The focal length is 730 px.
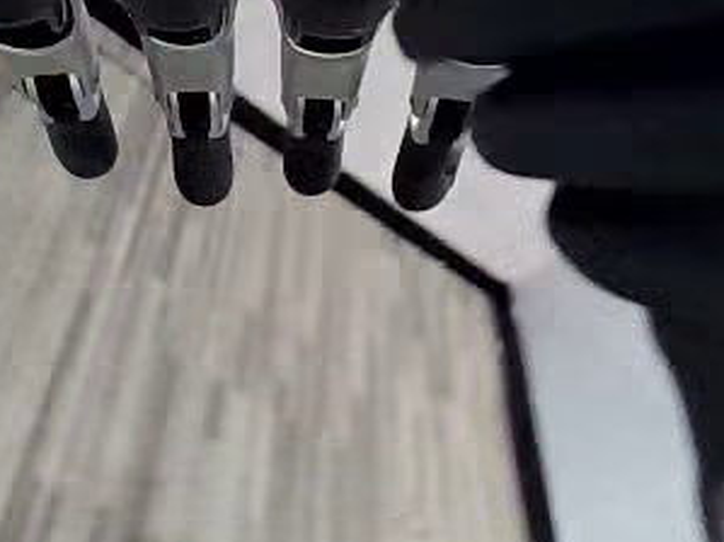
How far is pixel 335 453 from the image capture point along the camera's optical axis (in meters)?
0.991

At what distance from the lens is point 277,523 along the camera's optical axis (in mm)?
859

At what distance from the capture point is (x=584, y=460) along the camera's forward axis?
1.135m

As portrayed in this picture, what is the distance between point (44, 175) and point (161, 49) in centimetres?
78.1

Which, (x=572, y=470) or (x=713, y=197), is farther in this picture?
(x=572, y=470)

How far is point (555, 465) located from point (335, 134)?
3.589 ft

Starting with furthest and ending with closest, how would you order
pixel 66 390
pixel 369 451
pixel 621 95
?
1. pixel 369 451
2. pixel 66 390
3. pixel 621 95

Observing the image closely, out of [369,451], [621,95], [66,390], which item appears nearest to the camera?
[621,95]

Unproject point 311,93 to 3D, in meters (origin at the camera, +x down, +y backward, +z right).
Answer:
(-0.038, -0.155, -0.011)

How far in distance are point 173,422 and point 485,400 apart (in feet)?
2.170

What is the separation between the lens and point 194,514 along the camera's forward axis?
0.779 m

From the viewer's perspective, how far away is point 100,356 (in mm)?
783

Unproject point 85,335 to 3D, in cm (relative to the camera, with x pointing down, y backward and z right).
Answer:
(7.0, -78.4, -29.9)

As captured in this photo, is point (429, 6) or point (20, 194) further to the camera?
point (20, 194)

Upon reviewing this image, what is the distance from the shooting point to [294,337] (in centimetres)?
104.7

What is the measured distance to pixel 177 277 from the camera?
3.043 feet

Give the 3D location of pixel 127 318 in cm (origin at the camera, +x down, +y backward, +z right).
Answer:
(5.5, -83.5, -27.1)

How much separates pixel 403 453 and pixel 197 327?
0.392 m

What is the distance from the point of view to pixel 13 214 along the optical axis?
2.584ft

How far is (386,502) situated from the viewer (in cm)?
102.4

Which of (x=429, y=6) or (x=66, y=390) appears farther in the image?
(x=66, y=390)

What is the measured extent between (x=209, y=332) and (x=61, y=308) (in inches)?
7.79
